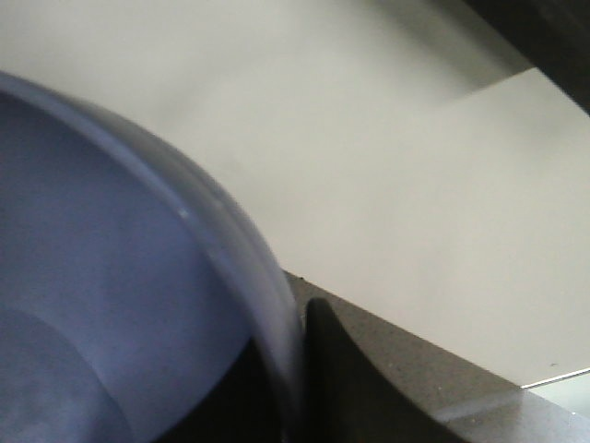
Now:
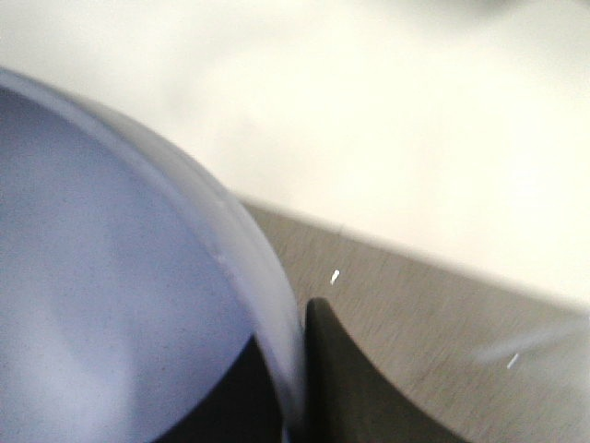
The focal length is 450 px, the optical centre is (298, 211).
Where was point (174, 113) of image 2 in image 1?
hidden
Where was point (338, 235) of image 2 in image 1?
[301, 278]
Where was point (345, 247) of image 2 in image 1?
[306, 291]
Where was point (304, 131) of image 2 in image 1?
[281, 176]
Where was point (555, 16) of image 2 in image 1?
[521, 103]
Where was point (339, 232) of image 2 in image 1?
[302, 275]
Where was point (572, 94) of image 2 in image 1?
[530, 173]
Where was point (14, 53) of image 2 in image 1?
[0, 66]
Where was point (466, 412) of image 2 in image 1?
out of view
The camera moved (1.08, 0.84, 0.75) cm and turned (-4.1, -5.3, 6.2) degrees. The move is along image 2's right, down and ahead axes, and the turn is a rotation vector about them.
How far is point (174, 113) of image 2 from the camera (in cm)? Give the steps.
Match in image 1: hidden, so can't triangulate
Depth ≈ 36.1 cm
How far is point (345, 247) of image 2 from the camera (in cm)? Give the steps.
Match in image 1: (306, 291)
Lens distortion: small
Corrected for the turn = (306, 291) rotated by (4.1, 5.3, -6.2) degrees = (354, 255)
Disparity in x = 354 − 345 = 9 px, too small to triangulate
Depth ≈ 47.6 cm
